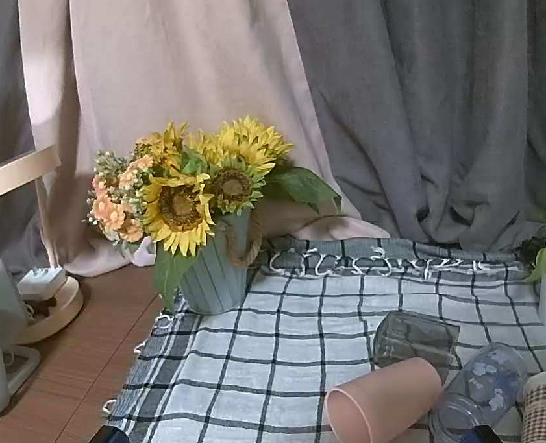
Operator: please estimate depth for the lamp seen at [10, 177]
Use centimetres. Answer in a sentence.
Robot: The lamp seen at [10, 177] appears at a camera distance of 46.8 centimetres.
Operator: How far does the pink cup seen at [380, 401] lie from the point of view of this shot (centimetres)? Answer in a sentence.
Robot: Seen from the camera, the pink cup seen at [380, 401] lies at a depth of 31.3 centimetres.
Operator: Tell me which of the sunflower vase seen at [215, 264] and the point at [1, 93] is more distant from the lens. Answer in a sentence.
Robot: For the sunflower vase seen at [215, 264] versus the point at [1, 93], the deeper object is the point at [1, 93].
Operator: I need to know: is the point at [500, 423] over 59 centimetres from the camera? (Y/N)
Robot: N
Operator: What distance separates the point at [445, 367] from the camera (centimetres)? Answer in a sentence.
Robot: From where the picture was taken, the point at [445, 367] is about 42.7 centimetres away.
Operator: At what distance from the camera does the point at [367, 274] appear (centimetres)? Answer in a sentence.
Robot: The z-distance from the camera to the point at [367, 274] is 64.8 centimetres.
